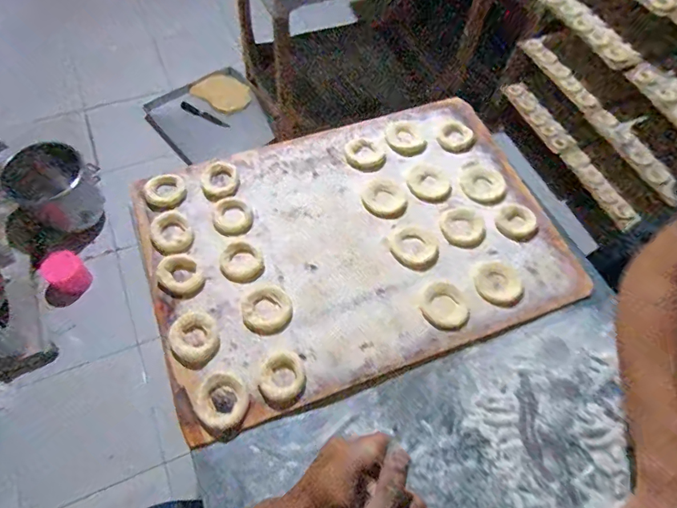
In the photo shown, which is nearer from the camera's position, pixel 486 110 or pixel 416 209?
pixel 416 209

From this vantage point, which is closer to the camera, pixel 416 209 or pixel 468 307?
pixel 468 307

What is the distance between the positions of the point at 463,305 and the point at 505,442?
0.182 meters

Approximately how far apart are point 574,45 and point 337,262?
1.521 meters

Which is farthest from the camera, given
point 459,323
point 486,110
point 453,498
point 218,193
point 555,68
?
point 486,110

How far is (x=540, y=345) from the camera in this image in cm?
60.7

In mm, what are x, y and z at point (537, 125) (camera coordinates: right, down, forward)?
(818, -529, 1795)

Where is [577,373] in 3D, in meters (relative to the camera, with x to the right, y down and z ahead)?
(0.326, 0.163, 0.593)

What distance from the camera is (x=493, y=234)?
0.681 metres

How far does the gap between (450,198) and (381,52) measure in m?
1.197

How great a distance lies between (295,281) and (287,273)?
19 millimetres

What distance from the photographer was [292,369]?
0.569 meters

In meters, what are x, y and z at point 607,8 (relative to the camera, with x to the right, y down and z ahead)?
(0.919, -0.840, 1.497)

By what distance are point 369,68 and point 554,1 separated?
2.276 feet

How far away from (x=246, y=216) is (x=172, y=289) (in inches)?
6.20

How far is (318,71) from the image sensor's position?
159.6cm

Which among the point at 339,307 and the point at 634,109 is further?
the point at 634,109

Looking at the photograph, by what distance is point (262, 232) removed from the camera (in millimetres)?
673

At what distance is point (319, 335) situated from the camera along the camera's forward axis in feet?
1.951

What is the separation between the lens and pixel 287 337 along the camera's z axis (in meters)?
0.591

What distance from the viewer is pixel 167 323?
1.914 ft

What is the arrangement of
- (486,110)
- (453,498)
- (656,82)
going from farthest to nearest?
(486,110) → (656,82) → (453,498)

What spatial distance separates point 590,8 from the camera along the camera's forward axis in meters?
1.547
